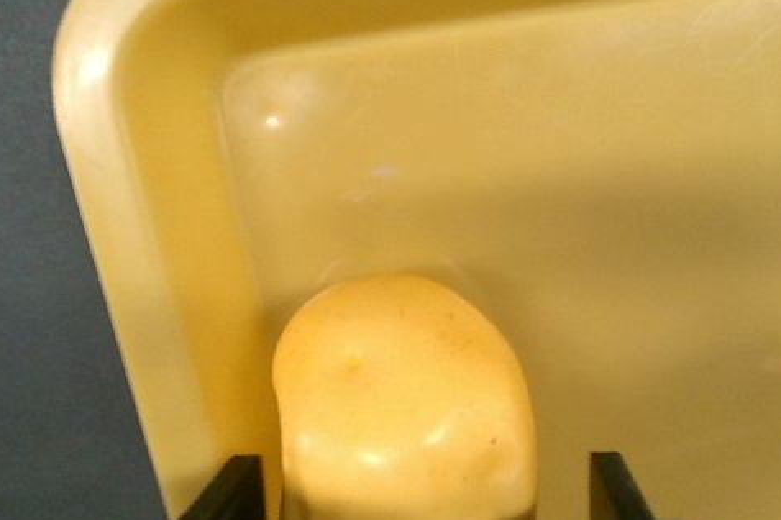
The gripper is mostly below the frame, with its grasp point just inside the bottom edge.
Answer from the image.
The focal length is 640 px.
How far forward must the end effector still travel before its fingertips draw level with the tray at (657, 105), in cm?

1.1 centimetres

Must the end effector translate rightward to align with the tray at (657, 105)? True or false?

true

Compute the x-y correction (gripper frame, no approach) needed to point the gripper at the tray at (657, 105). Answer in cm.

right by 6.0 centimetres, up by 10.2 centimetres

